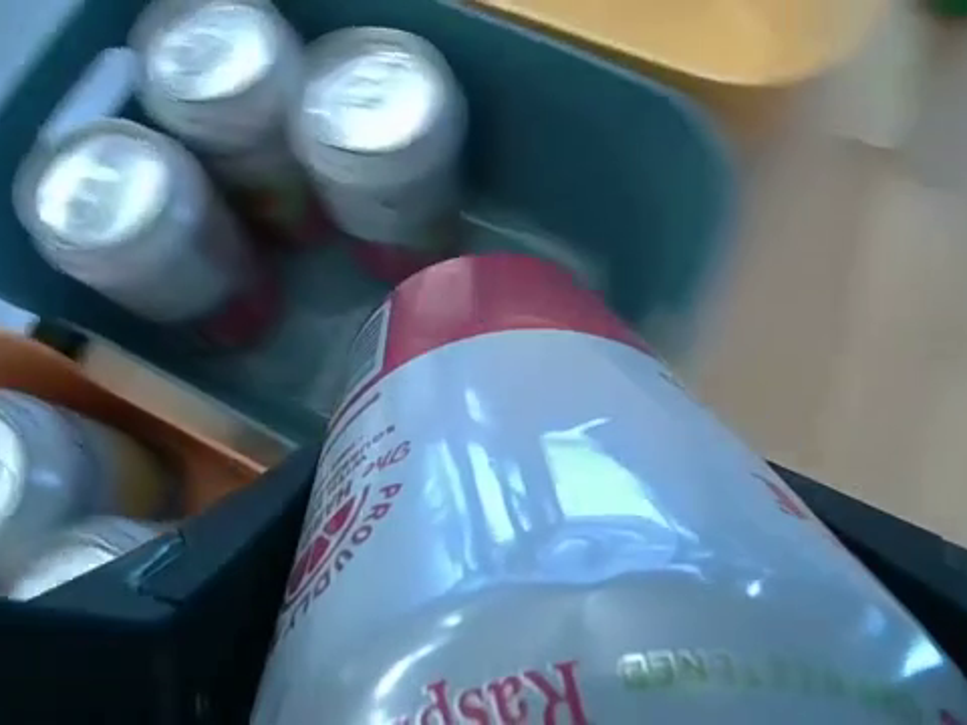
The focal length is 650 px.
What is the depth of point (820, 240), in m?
0.358
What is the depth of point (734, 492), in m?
0.063
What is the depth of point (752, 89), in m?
0.250
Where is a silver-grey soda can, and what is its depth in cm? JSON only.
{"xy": [131, 224], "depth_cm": 23.5}
